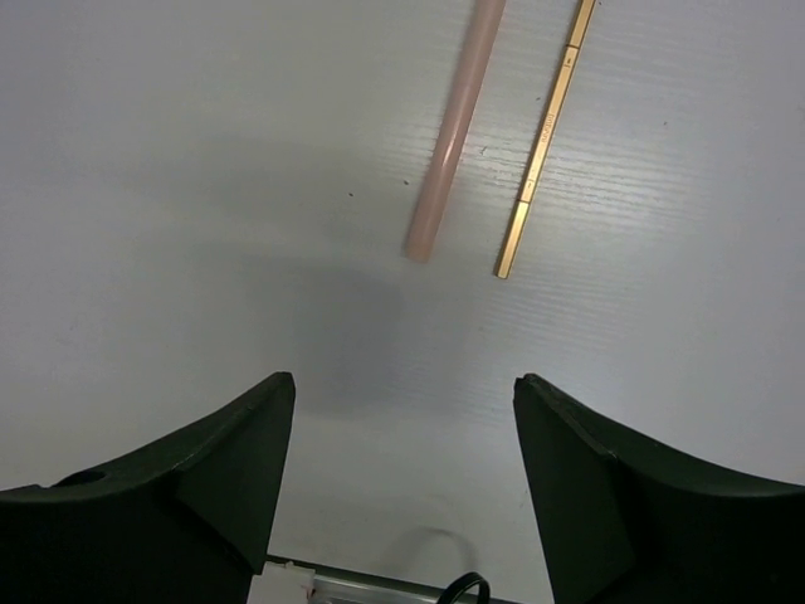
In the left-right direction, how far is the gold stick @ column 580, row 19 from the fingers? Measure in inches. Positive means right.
3.2
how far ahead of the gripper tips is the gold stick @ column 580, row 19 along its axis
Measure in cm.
16.6
